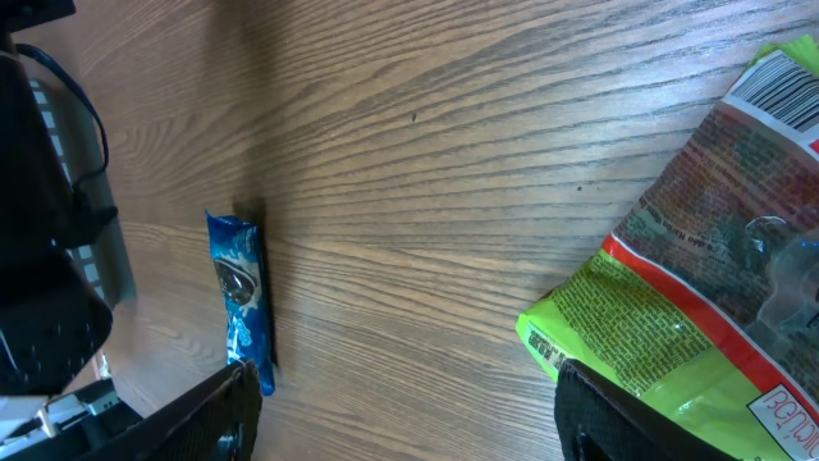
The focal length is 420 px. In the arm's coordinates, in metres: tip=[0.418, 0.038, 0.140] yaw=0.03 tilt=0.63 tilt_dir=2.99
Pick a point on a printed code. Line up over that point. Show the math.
Printed code: at (781, 87)
Going straight down, the gripper lands at: (579, 223)
Gap right in the image ~ 0.062 m
Gap up in the image ~ 0.065 m
Image right, in the arm's axes = (cos(yaw), sin(yaw)) = (cos(0.03), sin(0.03)) = (1.000, 0.030)
Image up, in the arm's axes = (-sin(yaw), cos(yaw)) = (-0.030, 1.000)
Move = gap right * image right + gap up * image up = 0.062 * (1.000, 0.030) + 0.065 * (-0.030, 1.000) = (0.060, 0.067) m
Target = tip + move = (0.418, 0.038) + (0.060, 0.067) = (0.478, 0.105) m
Length of the move = sqrt(0.060**2 + 0.067**2) = 0.090 m
Lined up to begin with (within 0.02 m)? 0.090 >= 0.02, so no
